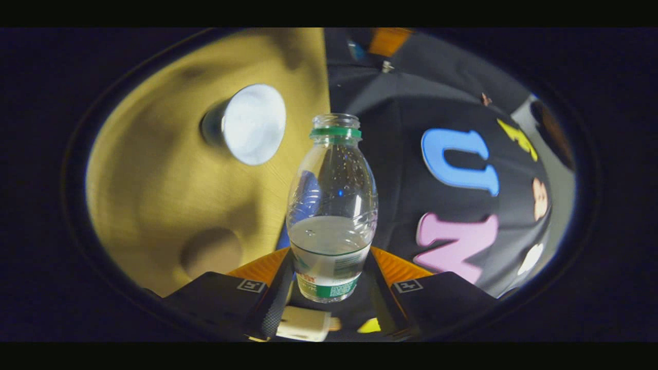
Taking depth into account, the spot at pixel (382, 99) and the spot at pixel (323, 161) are 0.494 m apart.
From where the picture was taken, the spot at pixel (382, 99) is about 0.438 m away.
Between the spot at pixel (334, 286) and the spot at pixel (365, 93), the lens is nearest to the spot at pixel (334, 286).
